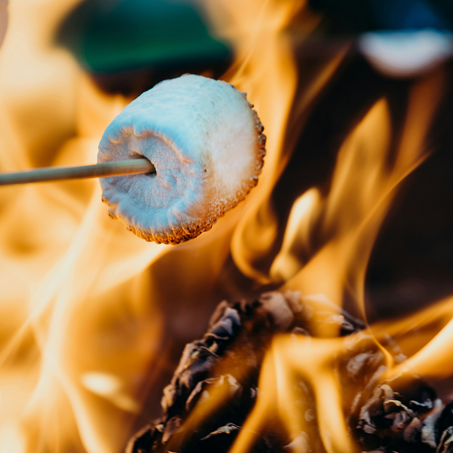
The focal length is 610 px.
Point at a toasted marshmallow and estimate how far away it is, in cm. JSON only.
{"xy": [183, 157], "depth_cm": 10.9}
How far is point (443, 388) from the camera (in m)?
0.14
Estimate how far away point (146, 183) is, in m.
0.12
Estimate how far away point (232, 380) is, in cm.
14.9
